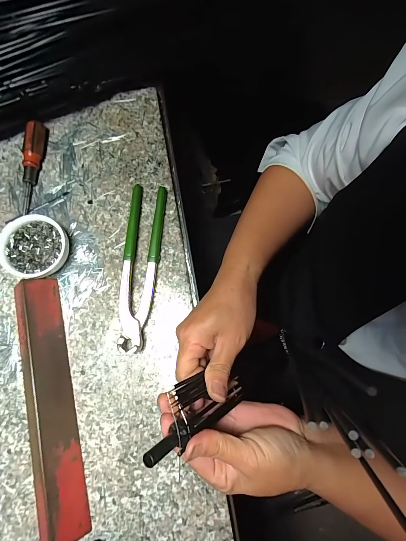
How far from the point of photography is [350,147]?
0.255 m

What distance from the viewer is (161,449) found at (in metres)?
0.197

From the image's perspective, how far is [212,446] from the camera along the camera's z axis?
210mm

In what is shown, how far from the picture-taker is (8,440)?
12.04 inches

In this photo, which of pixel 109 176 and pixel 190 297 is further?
pixel 109 176

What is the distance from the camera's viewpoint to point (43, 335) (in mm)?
310

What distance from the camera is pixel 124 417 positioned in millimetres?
305

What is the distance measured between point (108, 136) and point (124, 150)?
3.2 centimetres

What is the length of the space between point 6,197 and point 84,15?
22.9 cm

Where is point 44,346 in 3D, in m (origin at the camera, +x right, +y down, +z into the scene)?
(-0.167, 0.081, 0.306)

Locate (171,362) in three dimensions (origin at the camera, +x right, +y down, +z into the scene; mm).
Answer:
(-34, 102, 315)

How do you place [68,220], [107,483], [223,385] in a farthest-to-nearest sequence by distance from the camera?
1. [68,220]
2. [107,483]
3. [223,385]

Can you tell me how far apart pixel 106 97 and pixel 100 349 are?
13.16 inches

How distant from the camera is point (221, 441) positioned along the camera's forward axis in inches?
8.40

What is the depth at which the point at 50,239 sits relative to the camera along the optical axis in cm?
33.4

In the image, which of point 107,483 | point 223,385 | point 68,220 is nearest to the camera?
point 223,385

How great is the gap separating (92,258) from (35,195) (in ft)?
0.383

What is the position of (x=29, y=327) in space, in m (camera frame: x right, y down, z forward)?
(-0.182, 0.059, 0.306)

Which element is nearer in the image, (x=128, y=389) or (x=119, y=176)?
(x=128, y=389)

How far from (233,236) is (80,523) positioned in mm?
325

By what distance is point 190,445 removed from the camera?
20.4 cm

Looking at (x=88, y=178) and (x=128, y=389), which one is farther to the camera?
(x=88, y=178)

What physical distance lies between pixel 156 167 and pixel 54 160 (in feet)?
0.437
